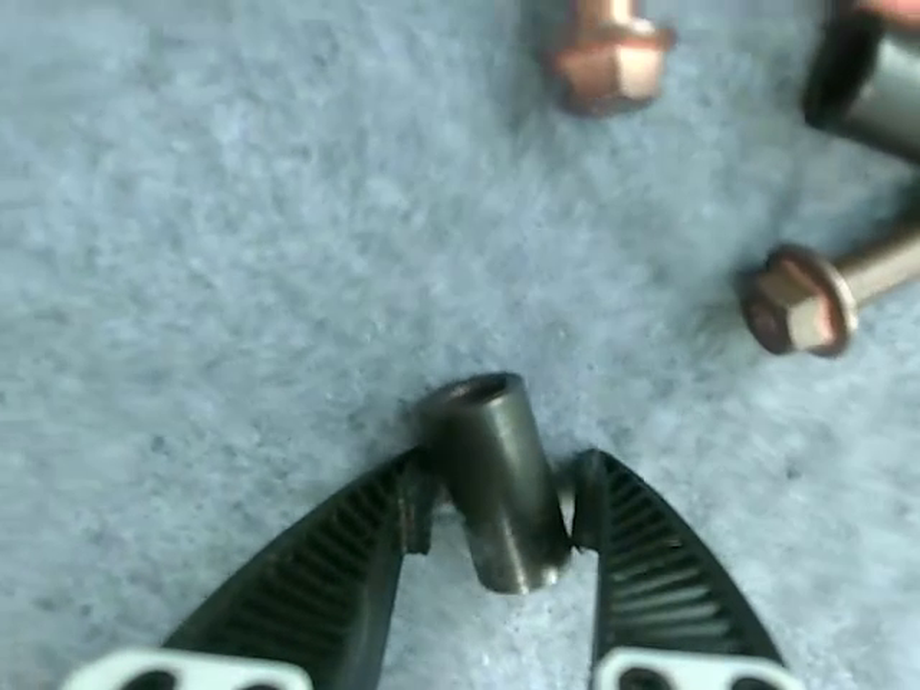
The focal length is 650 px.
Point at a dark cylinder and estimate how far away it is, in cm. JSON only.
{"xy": [480, 434], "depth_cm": 10.2}
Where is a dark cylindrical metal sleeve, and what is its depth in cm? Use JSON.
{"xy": [864, 82], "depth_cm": 9.6}
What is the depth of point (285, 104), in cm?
10.3
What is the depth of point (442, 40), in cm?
10.3
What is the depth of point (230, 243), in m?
0.107
